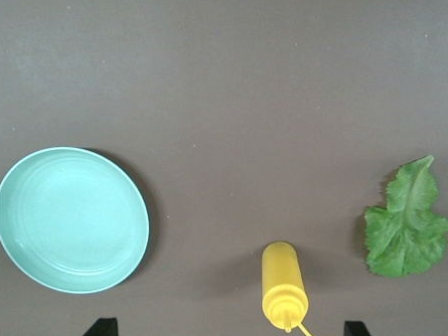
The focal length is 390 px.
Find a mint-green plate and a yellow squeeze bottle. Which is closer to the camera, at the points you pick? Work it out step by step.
Mint-green plate: pixel (71, 213), depth: about 51.1 cm
Yellow squeeze bottle: pixel (284, 299), depth: about 38.0 cm
Compare the depths: 38.0 < 51.1
Closer to the camera: yellow squeeze bottle
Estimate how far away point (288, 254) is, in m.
0.486
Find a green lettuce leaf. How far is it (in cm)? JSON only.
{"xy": [406, 242], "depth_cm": 51.5}
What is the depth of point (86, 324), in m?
0.555
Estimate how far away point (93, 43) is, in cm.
46.7
